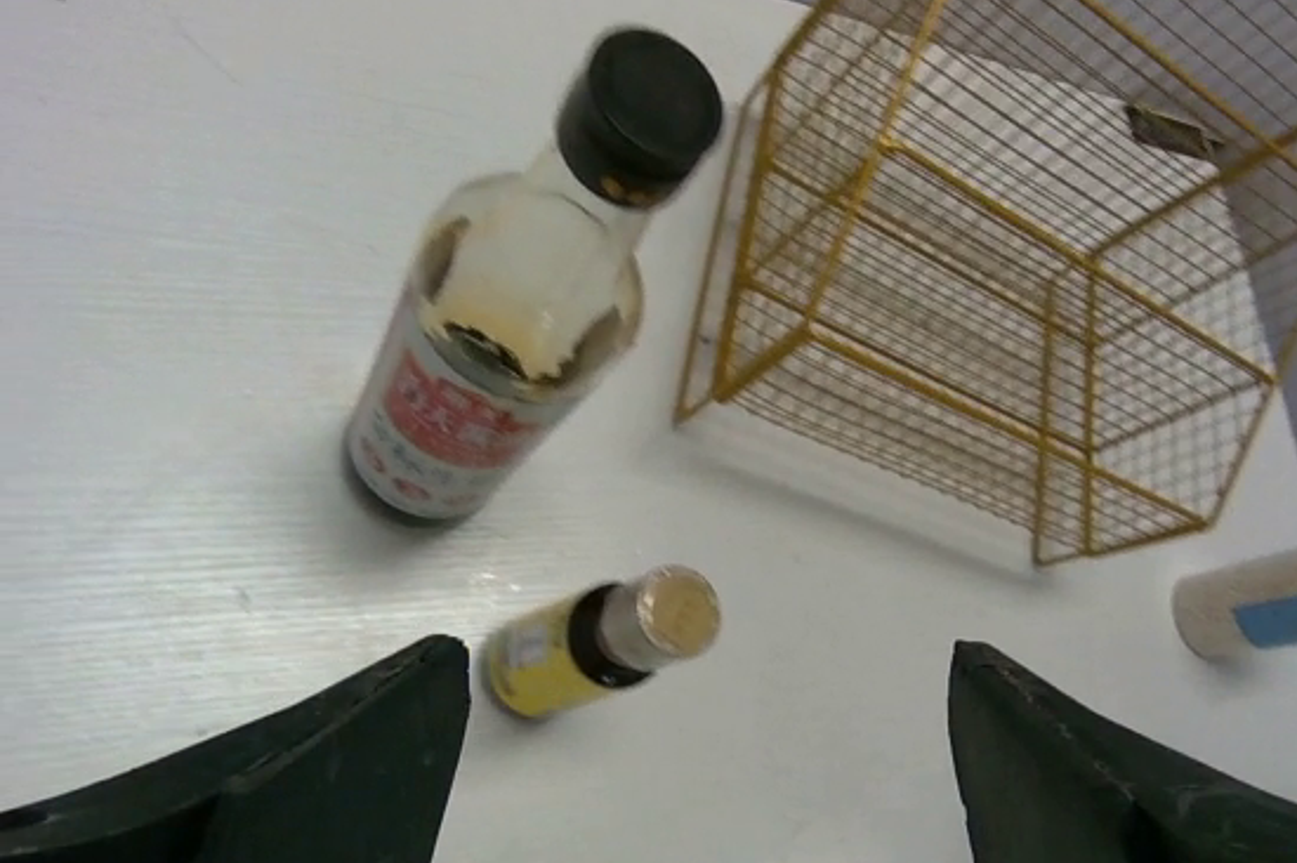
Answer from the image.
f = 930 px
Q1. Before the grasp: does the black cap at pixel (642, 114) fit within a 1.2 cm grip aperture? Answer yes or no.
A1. No

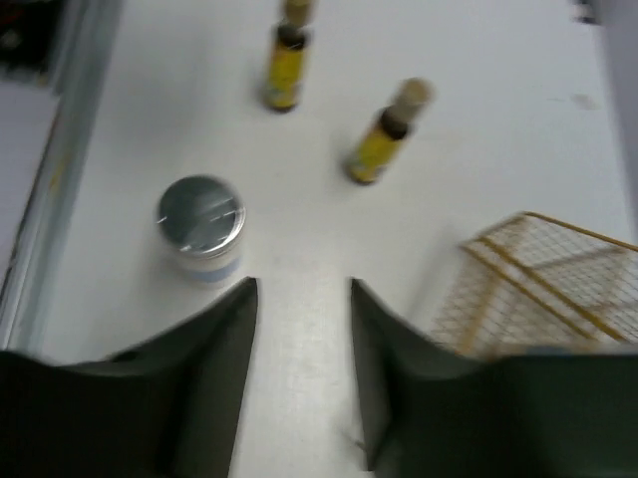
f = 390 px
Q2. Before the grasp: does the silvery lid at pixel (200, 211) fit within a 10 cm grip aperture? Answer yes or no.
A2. Yes

